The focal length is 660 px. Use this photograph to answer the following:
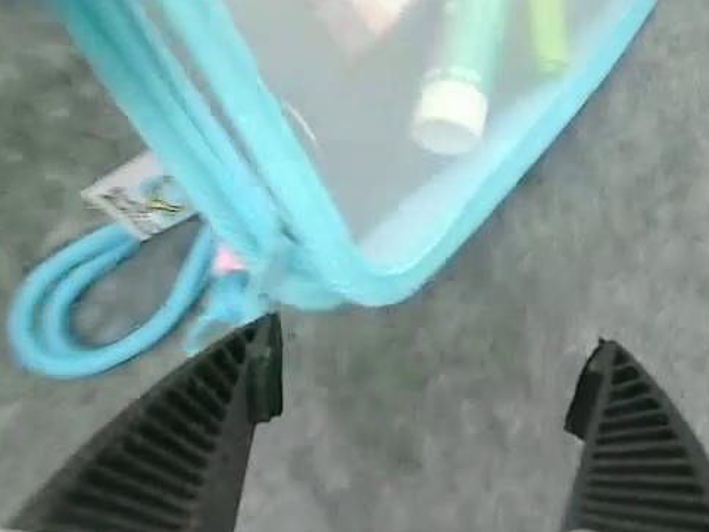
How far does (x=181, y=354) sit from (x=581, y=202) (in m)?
0.161

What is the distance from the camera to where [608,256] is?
26.5 cm

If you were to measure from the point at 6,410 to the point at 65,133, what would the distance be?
8.7 cm

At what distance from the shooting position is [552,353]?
0.257 m

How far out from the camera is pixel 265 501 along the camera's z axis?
223 mm

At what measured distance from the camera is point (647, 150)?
10.68 inches

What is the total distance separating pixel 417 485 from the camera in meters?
0.240

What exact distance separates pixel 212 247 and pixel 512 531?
151mm

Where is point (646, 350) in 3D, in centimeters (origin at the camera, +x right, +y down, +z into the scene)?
(11.7, 3.4, 27.0)

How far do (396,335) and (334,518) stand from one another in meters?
0.065

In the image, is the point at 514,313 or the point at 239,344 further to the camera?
the point at 514,313

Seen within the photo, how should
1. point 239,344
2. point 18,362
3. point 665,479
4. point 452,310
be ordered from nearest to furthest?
1. point 665,479
2. point 239,344
3. point 18,362
4. point 452,310

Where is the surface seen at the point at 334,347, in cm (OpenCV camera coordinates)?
(-0.7, 2.8, 23.1)

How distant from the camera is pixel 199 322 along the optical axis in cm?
21.7

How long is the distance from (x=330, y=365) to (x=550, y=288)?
91 mm

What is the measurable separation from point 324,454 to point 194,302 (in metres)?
0.068

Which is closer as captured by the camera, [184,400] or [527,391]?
[184,400]

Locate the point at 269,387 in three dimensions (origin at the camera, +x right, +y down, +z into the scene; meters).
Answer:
(-0.016, 0.022, 0.123)

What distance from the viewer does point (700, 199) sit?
279 mm

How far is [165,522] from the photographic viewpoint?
0.277ft

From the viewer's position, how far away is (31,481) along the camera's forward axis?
20.3 cm

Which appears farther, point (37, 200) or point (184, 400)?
point (37, 200)

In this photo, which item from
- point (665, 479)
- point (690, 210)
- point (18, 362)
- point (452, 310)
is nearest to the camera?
point (665, 479)
